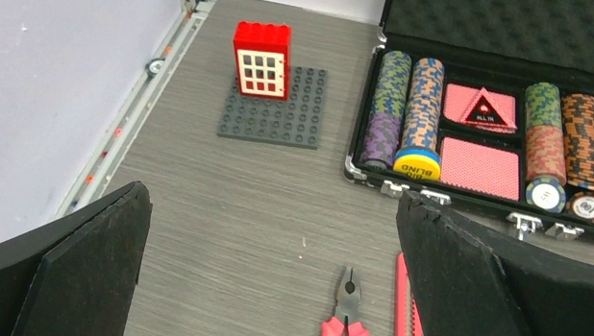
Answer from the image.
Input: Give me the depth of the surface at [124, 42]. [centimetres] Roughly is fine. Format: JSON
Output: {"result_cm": 56}
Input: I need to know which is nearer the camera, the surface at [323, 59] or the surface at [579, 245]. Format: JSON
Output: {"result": "surface at [579, 245]"}
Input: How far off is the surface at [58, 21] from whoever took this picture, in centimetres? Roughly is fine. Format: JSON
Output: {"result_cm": 43}
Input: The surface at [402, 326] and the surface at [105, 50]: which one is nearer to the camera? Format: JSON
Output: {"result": "surface at [402, 326]"}
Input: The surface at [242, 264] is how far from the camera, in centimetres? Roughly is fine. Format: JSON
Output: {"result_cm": 45}
